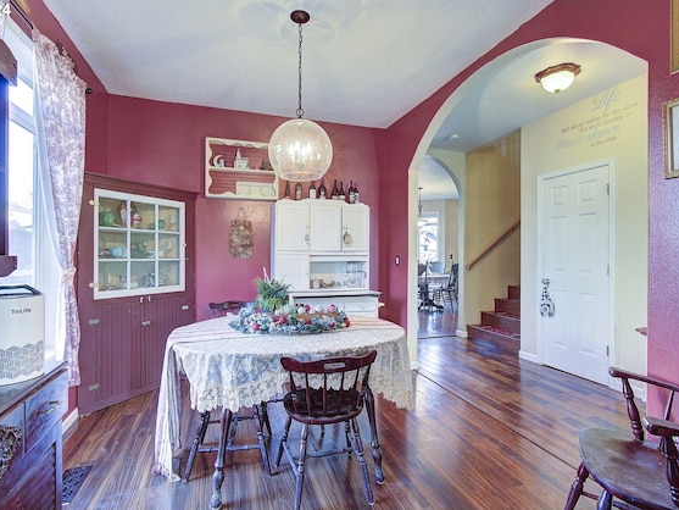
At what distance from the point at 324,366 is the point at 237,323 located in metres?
0.92

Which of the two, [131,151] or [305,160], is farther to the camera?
[131,151]

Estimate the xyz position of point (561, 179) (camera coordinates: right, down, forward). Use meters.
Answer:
(2.49, -0.84, 4.08)

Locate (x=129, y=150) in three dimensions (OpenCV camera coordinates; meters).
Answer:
(-2.16, -1.07, 3.82)

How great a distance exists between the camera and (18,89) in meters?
2.35

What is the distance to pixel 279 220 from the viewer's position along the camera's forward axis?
13.3ft

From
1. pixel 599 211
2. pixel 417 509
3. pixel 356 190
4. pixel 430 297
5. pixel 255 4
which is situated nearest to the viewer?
pixel 417 509

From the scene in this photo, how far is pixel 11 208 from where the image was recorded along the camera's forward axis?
2.26 m

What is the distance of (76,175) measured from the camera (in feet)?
8.96

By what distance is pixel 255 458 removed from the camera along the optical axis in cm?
236

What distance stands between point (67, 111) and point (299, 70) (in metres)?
1.75

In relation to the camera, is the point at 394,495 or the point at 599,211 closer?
the point at 394,495

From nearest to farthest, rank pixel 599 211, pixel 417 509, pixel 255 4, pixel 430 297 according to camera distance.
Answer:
pixel 417 509, pixel 255 4, pixel 599 211, pixel 430 297

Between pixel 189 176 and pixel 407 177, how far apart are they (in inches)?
95.2

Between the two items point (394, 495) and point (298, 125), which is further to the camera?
point (298, 125)

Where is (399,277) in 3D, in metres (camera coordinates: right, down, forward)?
(0.71, 0.27, 4.36)

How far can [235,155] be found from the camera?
13.7 feet

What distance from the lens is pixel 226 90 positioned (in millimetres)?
3662

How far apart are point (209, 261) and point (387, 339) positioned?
2.61 m

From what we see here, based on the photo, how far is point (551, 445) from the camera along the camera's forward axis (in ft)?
8.07

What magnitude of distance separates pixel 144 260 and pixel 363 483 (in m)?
2.75

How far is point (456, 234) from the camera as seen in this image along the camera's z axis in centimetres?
1092

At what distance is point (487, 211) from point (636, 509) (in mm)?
4787
